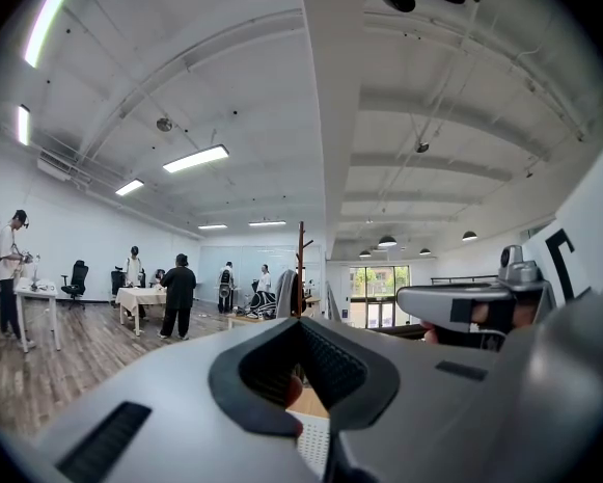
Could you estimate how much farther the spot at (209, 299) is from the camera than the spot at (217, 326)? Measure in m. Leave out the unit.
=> 2.34
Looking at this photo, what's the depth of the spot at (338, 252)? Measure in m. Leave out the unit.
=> 6.31
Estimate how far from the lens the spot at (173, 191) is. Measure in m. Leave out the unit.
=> 3.98
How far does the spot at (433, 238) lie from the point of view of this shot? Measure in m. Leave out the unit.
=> 6.14
